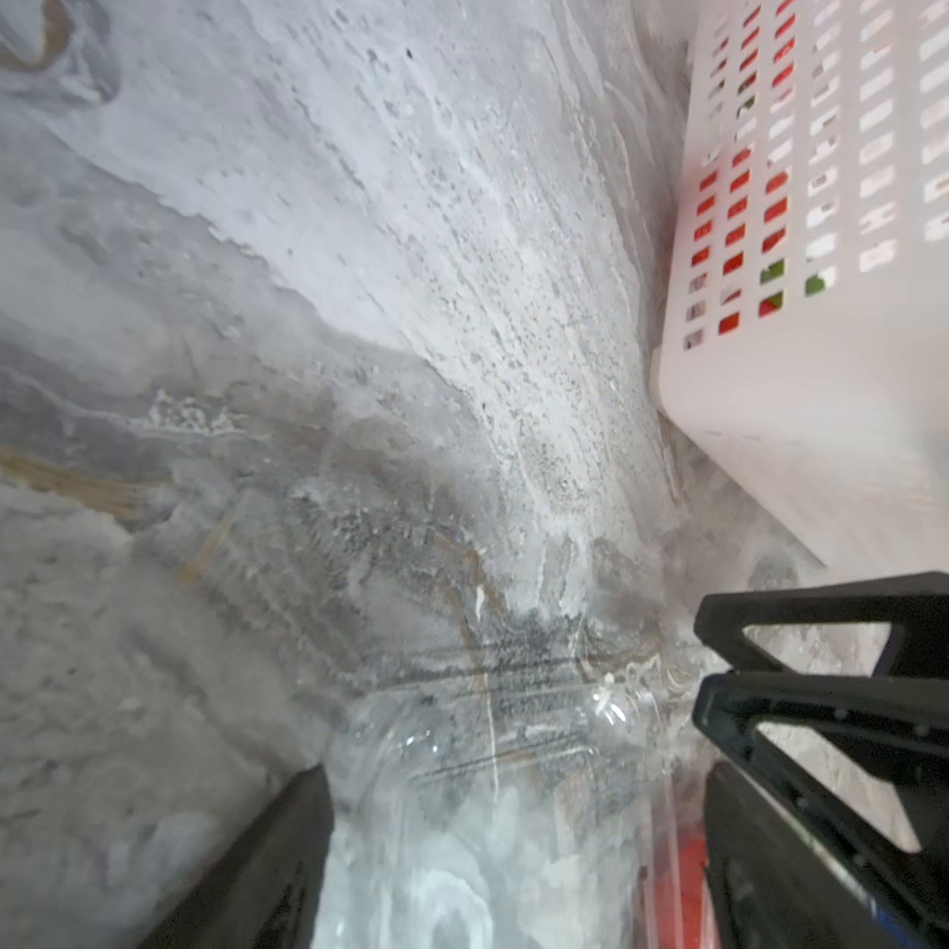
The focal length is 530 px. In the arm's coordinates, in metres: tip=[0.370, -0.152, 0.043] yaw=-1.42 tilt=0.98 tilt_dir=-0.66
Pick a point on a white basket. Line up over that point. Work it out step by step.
White basket: pixel (868, 377)
Spot straight below the gripper: (418, 750)
Gap right in the image ≈ 0.077 m
Gap up in the image ≈ 0.078 m
Image right, in the arm's axes = (cos(yaw), sin(yaw)) = (cos(-1.42), sin(-1.42)) = (0.150, -0.989)
Image up, in the arm's axes = (-sin(yaw), cos(yaw)) = (0.989, 0.150)
Move = gap right × image right + gap up × image up = 0.077 × (0.150, -0.989) + 0.078 × (0.989, 0.150) = (0.089, -0.064) m
New position = tip + move = (0.370, -0.152) + (0.089, -0.064) = (0.459, -0.216) m
Distance to move = √(0.089² + (-0.064)²) = 0.110 m
Lined up already (within 0.02 m)? 0.110 ≥ 0.02, so no
